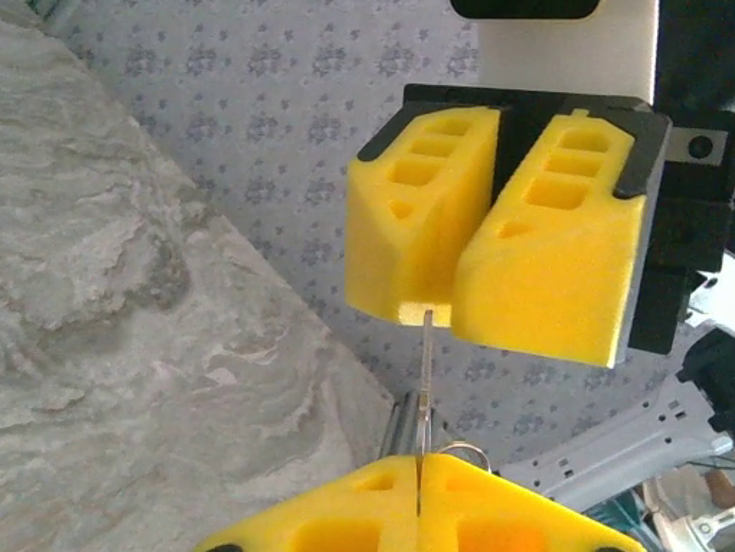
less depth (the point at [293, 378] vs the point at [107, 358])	the point at [107, 358]
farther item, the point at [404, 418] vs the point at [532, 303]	the point at [404, 418]
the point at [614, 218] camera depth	10 cm
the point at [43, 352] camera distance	43 cm
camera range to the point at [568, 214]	10 cm
